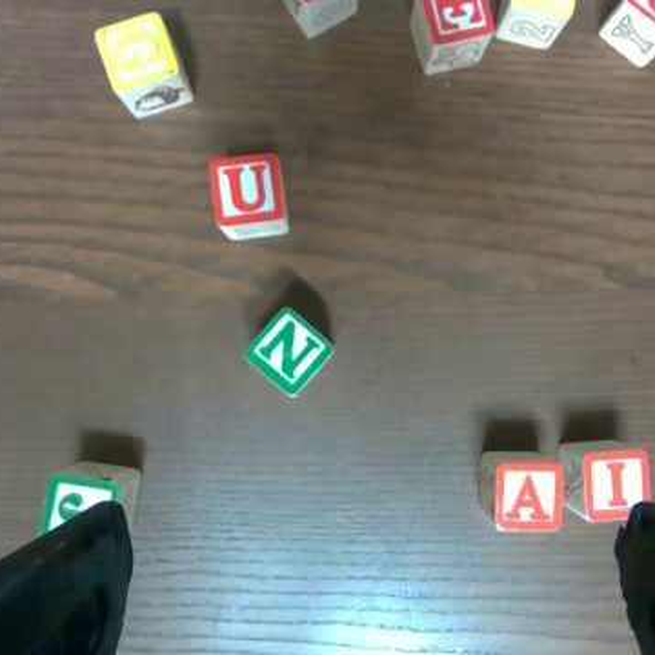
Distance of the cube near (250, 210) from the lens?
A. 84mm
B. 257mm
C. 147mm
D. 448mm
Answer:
B.
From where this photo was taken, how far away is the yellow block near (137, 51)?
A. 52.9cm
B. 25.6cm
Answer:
B.
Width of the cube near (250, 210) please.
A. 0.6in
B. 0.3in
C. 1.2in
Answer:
C.
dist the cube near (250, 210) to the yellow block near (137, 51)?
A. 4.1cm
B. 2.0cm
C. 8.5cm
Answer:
C.
